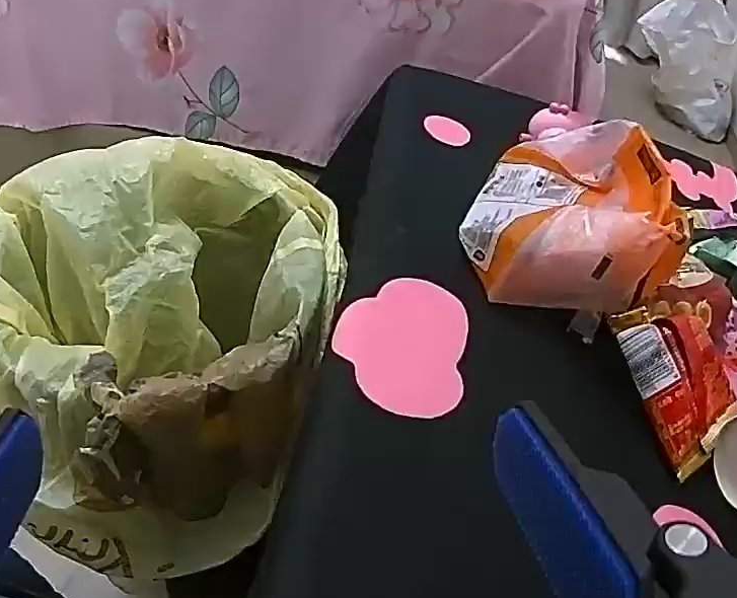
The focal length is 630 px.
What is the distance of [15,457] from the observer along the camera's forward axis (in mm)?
96

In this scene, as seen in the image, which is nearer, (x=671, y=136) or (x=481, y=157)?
(x=481, y=157)

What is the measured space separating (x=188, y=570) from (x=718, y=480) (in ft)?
0.95

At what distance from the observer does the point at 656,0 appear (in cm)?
200.9

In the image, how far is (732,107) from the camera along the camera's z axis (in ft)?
5.74

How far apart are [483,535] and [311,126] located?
22.88 inches

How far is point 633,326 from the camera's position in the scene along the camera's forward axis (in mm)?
293

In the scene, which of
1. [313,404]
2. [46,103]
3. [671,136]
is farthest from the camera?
[671,136]

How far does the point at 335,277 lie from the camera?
0.37 meters

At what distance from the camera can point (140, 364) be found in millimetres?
322

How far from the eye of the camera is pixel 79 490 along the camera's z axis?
27.4cm

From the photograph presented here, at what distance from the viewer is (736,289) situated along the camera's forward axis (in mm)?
364

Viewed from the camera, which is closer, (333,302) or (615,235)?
(615,235)

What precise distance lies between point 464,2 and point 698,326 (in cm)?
43.3

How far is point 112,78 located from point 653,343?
0.74m

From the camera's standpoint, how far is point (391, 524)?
231 millimetres

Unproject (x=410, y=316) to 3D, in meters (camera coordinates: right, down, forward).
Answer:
(0.021, 0.009, 0.314)

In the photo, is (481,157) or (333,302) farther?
(481,157)

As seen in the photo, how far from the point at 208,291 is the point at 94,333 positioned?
98 millimetres

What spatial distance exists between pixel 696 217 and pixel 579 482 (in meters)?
0.37

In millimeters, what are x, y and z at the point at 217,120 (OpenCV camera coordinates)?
(-188, -227, 750)

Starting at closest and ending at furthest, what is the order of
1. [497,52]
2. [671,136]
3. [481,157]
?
[481,157]
[497,52]
[671,136]

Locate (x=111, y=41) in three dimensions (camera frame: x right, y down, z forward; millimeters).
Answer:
(-326, -334, 707)
